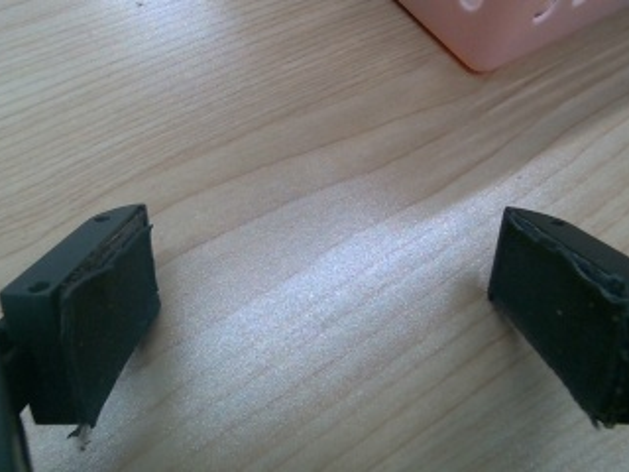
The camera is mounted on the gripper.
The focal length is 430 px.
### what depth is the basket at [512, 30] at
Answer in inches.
4.9

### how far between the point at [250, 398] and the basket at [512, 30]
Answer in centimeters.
12.2

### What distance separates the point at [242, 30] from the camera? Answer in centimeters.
14.0

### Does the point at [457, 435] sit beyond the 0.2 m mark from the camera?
Nope

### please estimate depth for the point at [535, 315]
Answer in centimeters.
8.5

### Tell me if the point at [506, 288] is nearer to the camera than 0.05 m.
Nope

